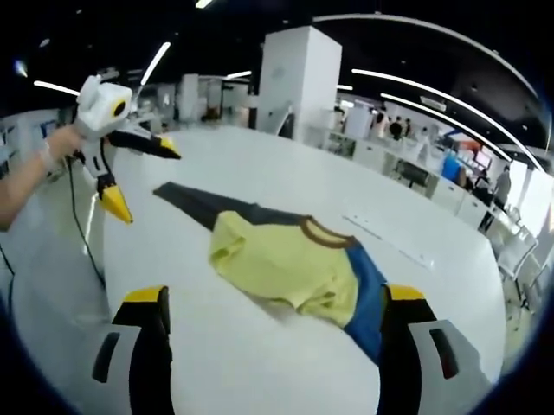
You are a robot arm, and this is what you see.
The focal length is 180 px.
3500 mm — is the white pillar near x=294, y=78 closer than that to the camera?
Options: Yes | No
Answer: Yes
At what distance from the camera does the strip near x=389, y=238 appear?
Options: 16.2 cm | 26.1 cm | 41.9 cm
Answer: 41.9 cm
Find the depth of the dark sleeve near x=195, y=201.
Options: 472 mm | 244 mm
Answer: 472 mm
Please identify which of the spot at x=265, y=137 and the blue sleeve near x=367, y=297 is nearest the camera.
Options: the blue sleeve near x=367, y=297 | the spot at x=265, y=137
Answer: the blue sleeve near x=367, y=297
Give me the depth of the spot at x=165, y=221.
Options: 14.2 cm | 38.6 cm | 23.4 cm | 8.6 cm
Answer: 38.6 cm
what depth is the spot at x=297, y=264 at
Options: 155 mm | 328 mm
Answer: 328 mm
